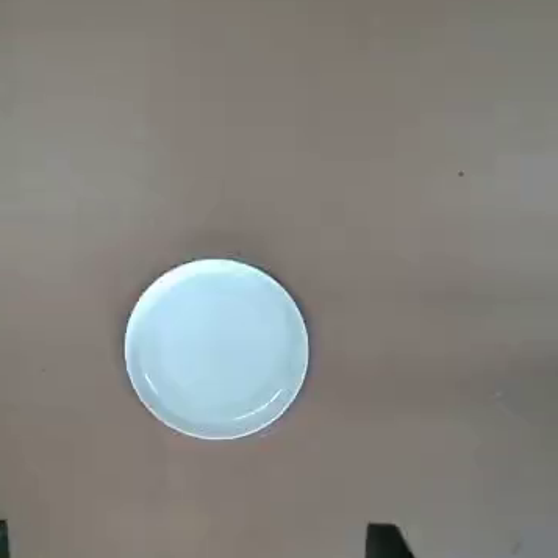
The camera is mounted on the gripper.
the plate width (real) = 7 in
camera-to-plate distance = 24 in
